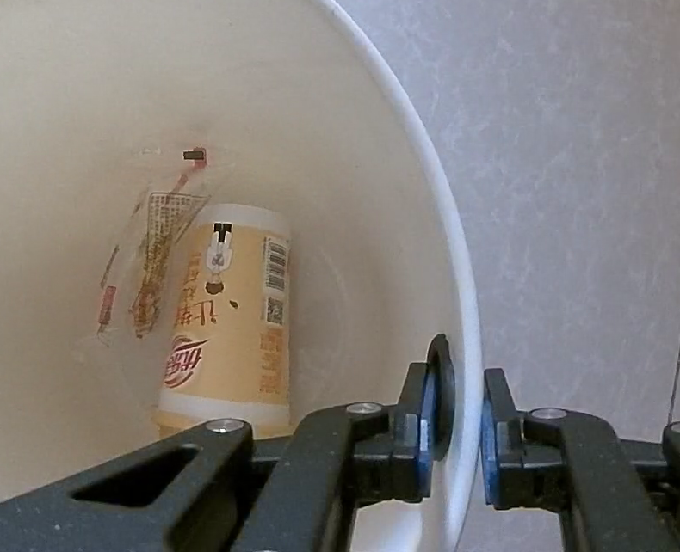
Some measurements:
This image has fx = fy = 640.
Input: depth from camera for point (642, 35)
Answer in inches. Reply in plain English.
Output: From where the picture was taken, point (642, 35) is about 16.2 inches away.
Input: Point (642, 35) to point (481, 96), how far in inches? Reply in plain English.
Output: In the real scene, point (642, 35) and point (481, 96) are separated by 5.5 inches, point to point.
Input: How long would a straight line from point (515, 269) to point (588, 181) be in inches? Reply in plain English.
Output: Between point (515, 269) and point (588, 181), the distance is 3.2 inches.
Input: What's the camera's distance to point (586, 70) in inches? Reply in plain English.
Output: From the viewpoint of this photo, point (586, 70) is 16.1 inches away.
Input: Find the distance between point (481, 96) and the camera. Answer in inches. Reply in plain English.
Output: The camera depth at point (481, 96) is 16.1 inches.
Input: I need the actual distance from point (480, 133) to point (565, 250), not the on-screen one. Answer in inches. Reply in plain English.
Output: In the real scene, point (480, 133) and point (565, 250) are separated by 3.8 inches, point to point.
